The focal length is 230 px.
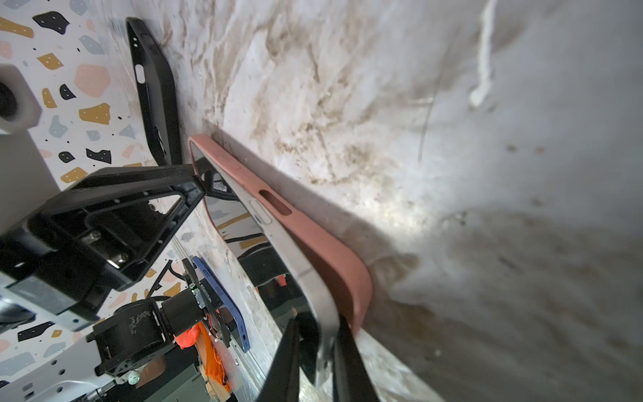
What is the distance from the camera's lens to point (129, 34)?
7.55 inches

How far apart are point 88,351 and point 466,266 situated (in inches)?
18.56

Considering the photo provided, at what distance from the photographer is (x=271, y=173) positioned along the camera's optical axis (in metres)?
0.111

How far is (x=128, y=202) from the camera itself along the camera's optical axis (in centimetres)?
13.8

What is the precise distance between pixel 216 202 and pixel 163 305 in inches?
13.27

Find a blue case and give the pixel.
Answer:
(232, 309)

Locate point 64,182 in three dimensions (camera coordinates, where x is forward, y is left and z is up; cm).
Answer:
(48.9, 55.1, 3.4)

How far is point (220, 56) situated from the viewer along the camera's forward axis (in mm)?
111

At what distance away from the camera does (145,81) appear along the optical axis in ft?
0.748

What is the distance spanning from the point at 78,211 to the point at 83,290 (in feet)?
0.149

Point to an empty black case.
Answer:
(153, 94)

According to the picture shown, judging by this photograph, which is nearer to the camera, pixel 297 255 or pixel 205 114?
pixel 297 255

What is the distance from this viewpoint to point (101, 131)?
49.9 centimetres

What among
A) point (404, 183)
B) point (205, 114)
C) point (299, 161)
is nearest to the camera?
point (404, 183)

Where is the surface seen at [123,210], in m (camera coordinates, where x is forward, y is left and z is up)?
(0.156, 0.134, -0.007)

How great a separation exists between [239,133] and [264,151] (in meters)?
0.024

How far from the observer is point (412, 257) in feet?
0.218

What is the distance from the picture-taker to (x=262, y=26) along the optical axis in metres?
0.082

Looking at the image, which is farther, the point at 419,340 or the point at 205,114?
the point at 205,114
